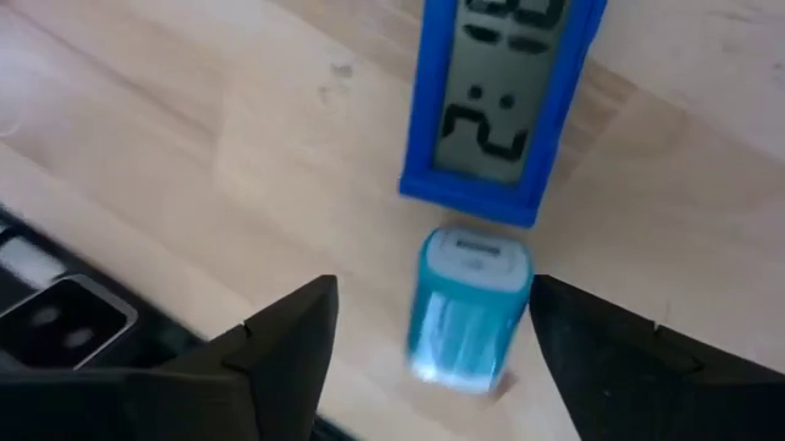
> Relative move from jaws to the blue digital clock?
Move the gripper 0.013m to the right, 0.052m up and 0.003m back.
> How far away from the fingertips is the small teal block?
approx 0.014m
